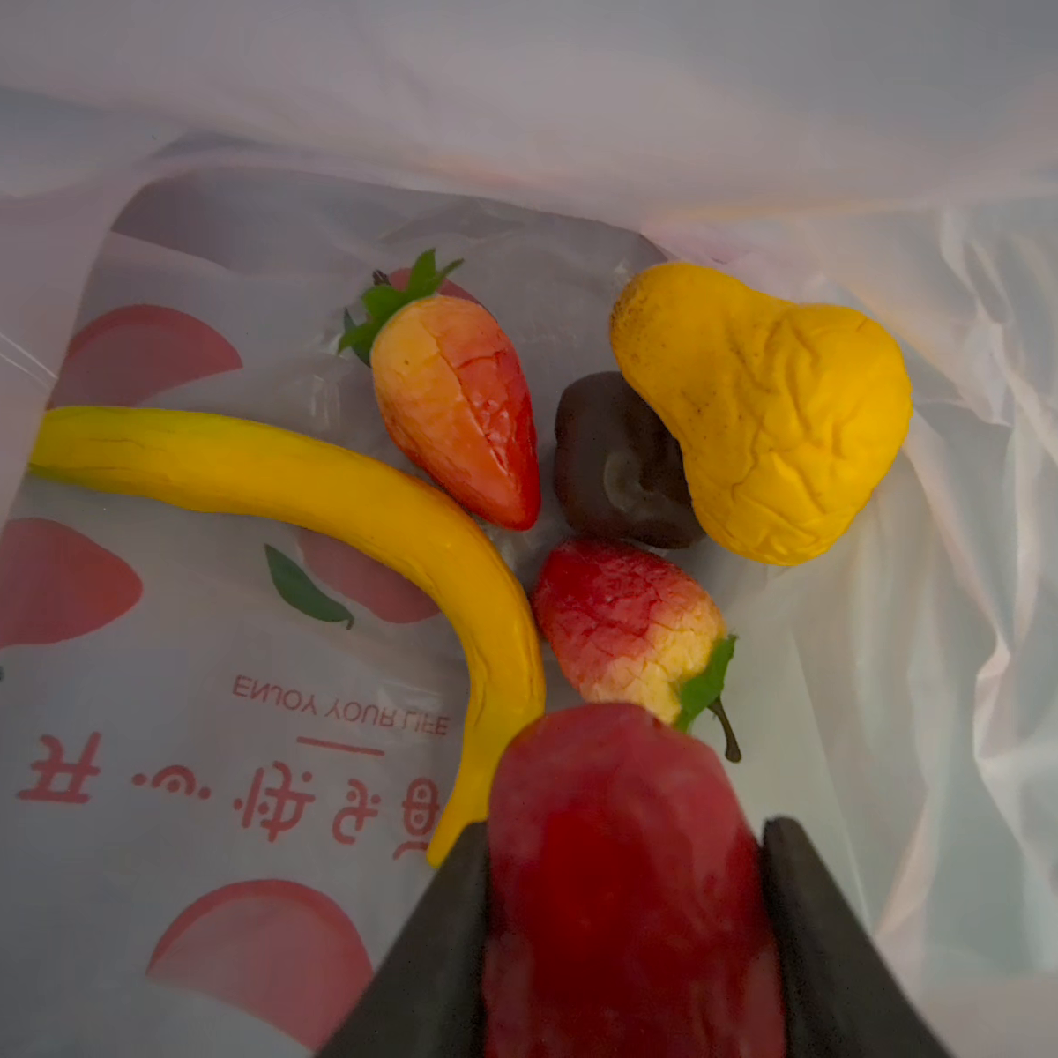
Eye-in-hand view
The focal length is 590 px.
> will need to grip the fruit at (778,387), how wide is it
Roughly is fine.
0.07 metres
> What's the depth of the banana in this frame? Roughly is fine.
0.18 metres
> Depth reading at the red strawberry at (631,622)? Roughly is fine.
0.18 metres
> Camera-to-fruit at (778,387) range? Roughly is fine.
0.14 metres
